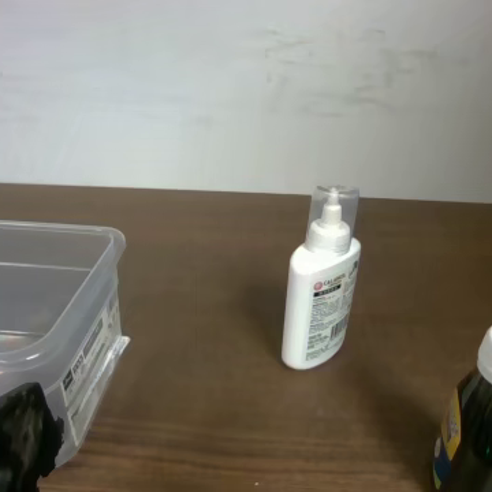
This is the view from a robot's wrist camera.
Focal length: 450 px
Panning which way, left or right, would be sensible if you want the white bottle located at x=324, y=261 centred in the shot? right
From which side should air be blown at the dark bottle located at x=476, y=453 to move it toward the photo's middle, right or left? right
After a top-bottom mirror of this image, would the white bottle located at x=324, y=261 sit in the right or left half? right
